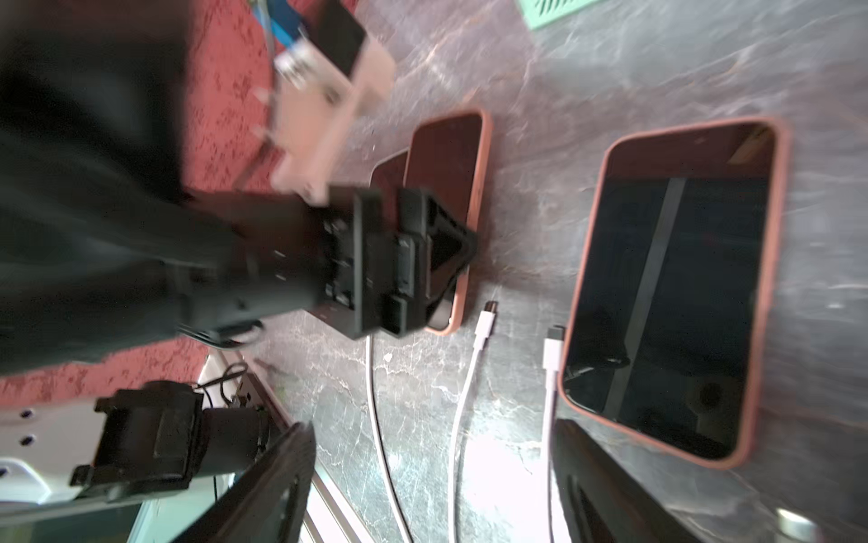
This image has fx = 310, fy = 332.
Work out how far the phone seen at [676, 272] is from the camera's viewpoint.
~14.7 centimeters
